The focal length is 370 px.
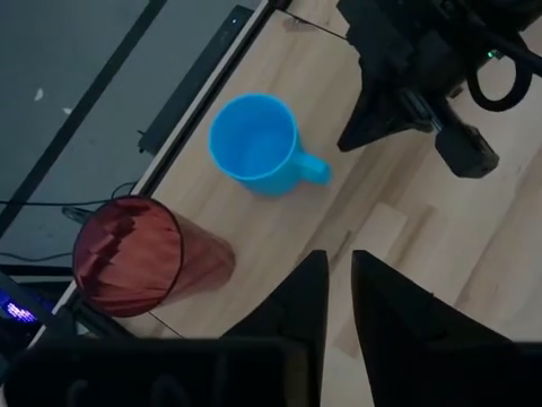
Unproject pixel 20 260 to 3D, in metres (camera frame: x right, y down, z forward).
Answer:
(-0.953, 0.220, 1.491)

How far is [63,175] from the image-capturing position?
151.8cm

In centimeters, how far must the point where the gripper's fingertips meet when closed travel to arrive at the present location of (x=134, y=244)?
24.7

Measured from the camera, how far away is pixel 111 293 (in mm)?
292

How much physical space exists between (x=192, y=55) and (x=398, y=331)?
1573 mm

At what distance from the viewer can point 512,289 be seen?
0.389 metres

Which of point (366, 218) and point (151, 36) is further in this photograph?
point (151, 36)

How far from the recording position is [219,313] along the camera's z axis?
1.372 ft

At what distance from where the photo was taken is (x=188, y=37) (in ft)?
4.914

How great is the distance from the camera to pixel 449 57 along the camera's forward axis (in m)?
0.216

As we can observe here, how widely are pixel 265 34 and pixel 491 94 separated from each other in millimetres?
299

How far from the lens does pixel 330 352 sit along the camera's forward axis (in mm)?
423

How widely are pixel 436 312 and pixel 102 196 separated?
1.557 m

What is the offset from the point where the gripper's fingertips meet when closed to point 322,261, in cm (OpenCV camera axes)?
(-0.8, -0.5, -1.5)

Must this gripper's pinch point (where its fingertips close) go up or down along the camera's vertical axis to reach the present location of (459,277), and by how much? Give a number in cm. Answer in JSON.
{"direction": "down", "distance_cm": 6.6}

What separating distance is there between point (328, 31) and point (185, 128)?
0.223 m

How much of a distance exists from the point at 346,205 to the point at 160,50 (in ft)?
4.396

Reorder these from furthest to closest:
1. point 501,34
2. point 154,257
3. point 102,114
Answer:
point 102,114
point 154,257
point 501,34

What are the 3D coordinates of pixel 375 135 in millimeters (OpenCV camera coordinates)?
(89, -58, 305)

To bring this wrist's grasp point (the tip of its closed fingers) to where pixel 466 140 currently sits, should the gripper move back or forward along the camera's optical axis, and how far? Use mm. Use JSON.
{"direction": "forward", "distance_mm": 122}

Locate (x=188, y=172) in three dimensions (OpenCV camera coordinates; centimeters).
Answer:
(-10.0, -3.8, 46.0)

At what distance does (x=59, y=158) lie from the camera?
1.535 m

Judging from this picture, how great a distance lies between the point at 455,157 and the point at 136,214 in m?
0.245

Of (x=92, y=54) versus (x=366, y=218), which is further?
(x=92, y=54)

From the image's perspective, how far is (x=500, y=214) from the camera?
407mm

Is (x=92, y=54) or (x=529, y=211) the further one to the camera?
(x=92, y=54)

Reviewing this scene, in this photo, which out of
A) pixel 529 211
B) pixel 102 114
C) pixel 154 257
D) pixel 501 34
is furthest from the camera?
pixel 102 114
